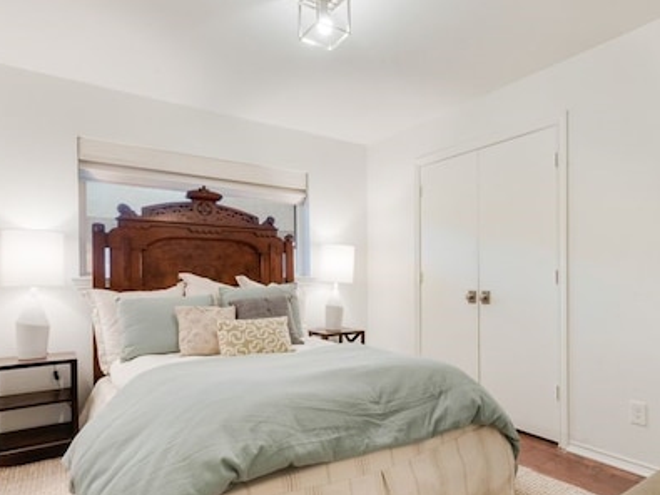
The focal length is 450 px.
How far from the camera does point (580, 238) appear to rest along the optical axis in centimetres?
268

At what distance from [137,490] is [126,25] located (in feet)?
7.66

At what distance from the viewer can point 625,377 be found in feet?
7.88

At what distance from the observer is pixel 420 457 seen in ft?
5.69

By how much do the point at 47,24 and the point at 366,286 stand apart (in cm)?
308

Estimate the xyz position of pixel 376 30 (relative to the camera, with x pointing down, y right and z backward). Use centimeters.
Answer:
(-117, 26, -252)

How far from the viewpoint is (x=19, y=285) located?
110 inches

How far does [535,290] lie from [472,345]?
696 millimetres

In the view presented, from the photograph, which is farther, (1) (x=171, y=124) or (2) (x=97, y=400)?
(1) (x=171, y=124)

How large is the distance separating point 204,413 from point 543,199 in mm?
2468

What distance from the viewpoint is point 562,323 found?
2709 millimetres

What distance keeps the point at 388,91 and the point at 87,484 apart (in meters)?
2.90

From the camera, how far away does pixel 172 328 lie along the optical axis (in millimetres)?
2731

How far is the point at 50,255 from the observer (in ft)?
9.24

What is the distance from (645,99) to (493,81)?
98 cm

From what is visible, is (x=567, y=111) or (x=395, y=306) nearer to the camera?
(x=567, y=111)

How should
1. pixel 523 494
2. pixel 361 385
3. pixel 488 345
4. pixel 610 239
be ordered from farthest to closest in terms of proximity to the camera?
pixel 488 345, pixel 610 239, pixel 523 494, pixel 361 385

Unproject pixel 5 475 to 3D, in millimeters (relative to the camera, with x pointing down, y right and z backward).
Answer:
(1253, -1763, -2476)

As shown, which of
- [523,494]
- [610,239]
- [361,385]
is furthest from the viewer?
[610,239]

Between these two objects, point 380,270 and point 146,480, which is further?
point 380,270

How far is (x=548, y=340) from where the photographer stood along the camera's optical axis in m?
2.81

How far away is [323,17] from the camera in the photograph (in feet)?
7.21

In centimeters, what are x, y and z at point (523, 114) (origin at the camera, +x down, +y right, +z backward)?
(-89, 133, -305)
